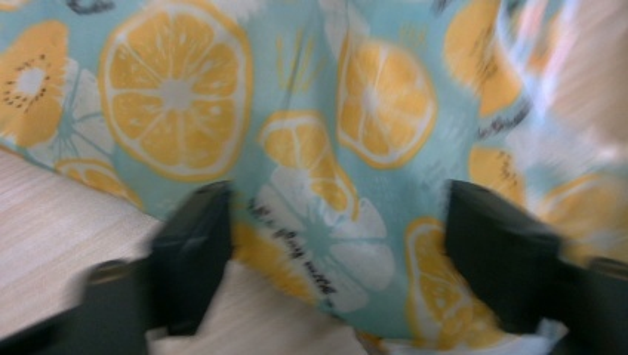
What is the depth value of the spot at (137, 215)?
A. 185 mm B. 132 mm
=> B.
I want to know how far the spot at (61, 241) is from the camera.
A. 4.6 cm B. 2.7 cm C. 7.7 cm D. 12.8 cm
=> D.
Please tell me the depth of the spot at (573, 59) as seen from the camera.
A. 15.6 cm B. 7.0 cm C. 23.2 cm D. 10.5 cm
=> A.
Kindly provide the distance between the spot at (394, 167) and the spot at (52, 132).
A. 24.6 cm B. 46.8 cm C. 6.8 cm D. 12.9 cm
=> D.
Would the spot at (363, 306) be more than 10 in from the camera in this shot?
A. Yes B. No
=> B.
